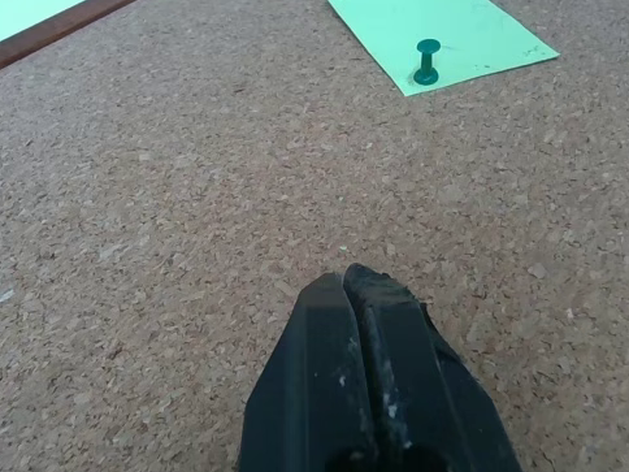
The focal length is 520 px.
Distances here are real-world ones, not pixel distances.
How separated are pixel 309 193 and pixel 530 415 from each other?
0.072 meters

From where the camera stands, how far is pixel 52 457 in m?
0.092

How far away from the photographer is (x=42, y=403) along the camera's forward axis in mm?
99

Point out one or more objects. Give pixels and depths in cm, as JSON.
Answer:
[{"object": "green pushpin", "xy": [428, 64], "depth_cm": 15.9}]

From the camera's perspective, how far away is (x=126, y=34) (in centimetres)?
20.8

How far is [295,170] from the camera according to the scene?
13.9cm

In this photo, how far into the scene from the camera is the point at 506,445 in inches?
2.47

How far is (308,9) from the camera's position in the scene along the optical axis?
0.675 ft

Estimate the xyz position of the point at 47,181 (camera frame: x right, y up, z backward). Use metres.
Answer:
(-0.078, 0.016, -0.146)

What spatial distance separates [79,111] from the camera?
0.170m

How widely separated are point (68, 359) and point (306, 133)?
0.087 m

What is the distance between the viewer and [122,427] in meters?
0.094

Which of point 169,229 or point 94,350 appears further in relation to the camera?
point 169,229

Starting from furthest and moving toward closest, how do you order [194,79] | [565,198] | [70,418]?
[194,79] > [565,198] > [70,418]

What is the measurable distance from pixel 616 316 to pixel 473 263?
2.9cm

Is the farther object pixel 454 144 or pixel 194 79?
pixel 194 79

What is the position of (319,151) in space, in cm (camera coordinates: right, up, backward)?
(0.1, 2.4, -14.3)

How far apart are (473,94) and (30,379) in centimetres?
13.9
